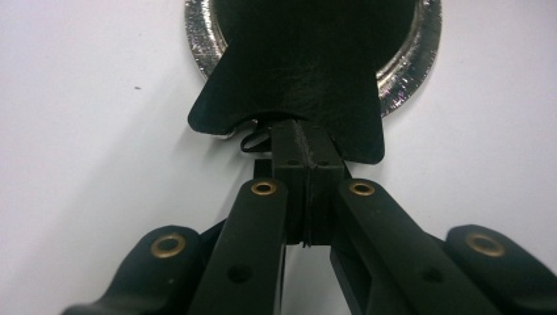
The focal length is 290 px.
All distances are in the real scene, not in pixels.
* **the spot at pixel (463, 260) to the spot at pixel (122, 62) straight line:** 14 centimeters
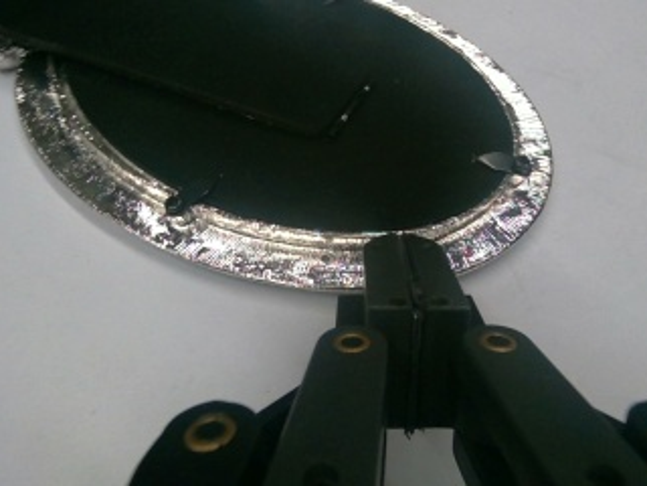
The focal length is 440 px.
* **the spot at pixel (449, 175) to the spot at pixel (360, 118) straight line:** 3 centimeters
